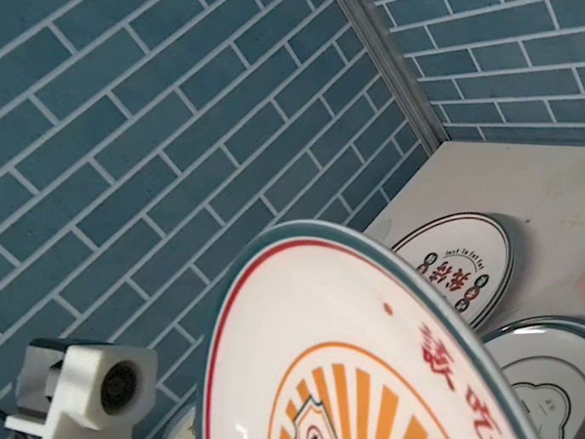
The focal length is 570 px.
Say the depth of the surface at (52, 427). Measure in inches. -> 10.4
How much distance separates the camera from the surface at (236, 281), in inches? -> 7.7
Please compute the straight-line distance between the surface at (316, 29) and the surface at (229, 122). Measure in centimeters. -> 18.2
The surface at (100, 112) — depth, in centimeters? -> 74.3
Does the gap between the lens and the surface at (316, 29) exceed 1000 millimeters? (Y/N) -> N.
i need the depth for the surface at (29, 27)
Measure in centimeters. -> 70.7
